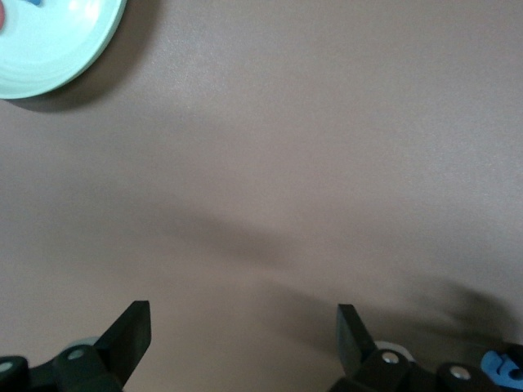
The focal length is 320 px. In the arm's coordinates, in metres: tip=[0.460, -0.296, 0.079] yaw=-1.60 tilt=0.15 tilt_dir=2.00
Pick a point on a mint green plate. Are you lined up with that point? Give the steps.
Mint green plate: at (51, 40)
Going straight down, the gripper lands at: (265, 261)
Gap right in the picture ≈ -0.155 m
Gap up in the picture ≈ 0.172 m
Picture right, in the arm's axes = (cos(yaw), sin(yaw)) = (cos(-1.60), sin(-1.60)) = (-0.029, -1.000)
Picture up, in the arm's axes = (-sin(yaw), cos(yaw)) = (1.000, -0.029)
Move = gap right · picture right + gap up · picture up = -0.155 · (-0.029, -1.000) + 0.172 · (1.000, -0.029) = (0.176, 0.150) m
Target = tip + move = (0.460, -0.296) + (0.176, 0.150) = (0.636, -0.146) m
Distance to move = √(0.176² + 0.150²) = 0.231 m
Lined up (within 0.02 m)? 0.231 ≥ 0.02, so no
